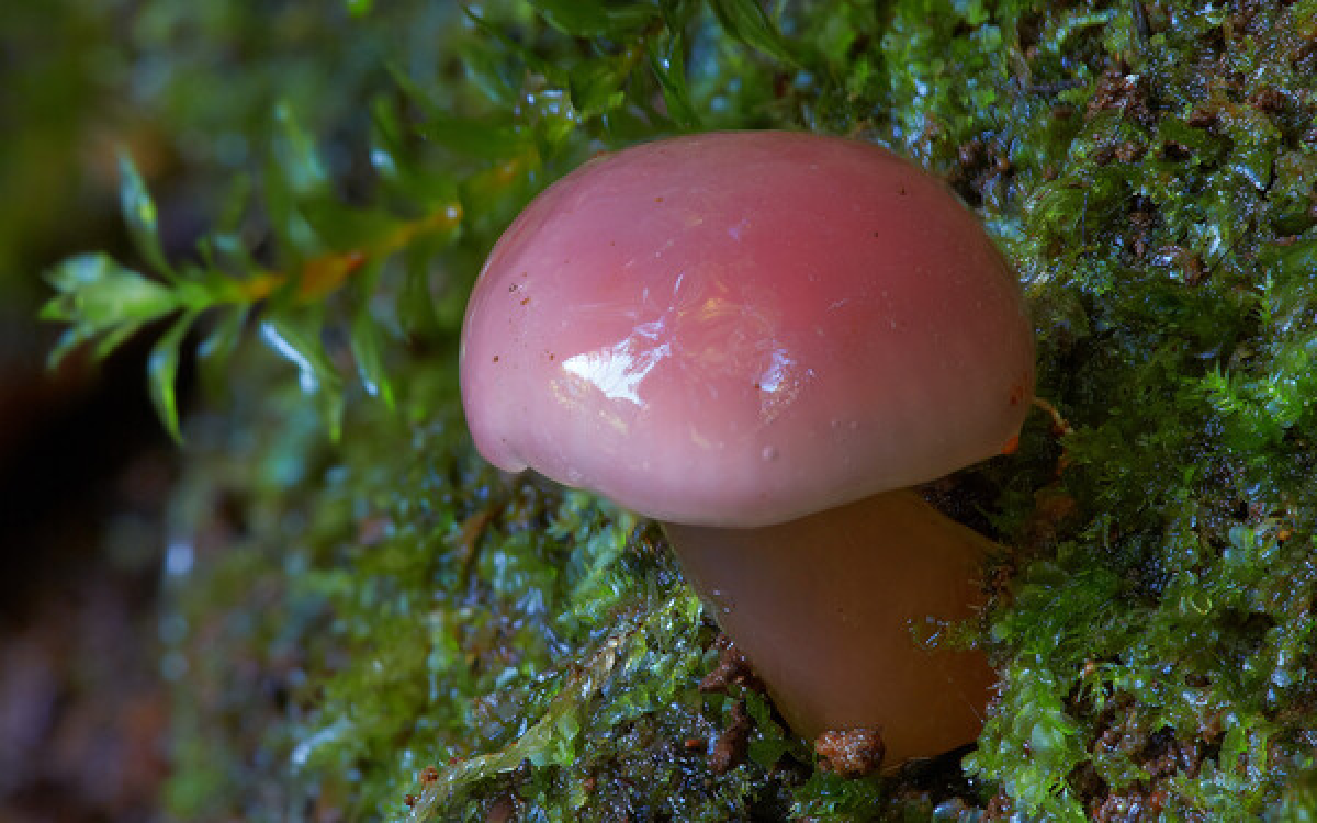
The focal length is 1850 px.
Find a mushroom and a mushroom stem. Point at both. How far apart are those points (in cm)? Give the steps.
Mushroom: at (773, 400), depth ≈ 5.4 cm
Mushroom stem: at (854, 617), depth ≈ 6.2 cm
Difference in the image plane ≈ 0.8 cm
Depth difference = 6.2 - 5.4 = 0.8 cm
Distance = √(difference in the image plane² + depth difference²) = √(0.8² + 0.8²) = 1.1 cm
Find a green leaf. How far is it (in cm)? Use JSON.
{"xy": [369, 343], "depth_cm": 7.9}
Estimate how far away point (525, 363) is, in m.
0.057
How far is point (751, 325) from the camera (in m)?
0.054
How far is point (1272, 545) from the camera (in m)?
0.059
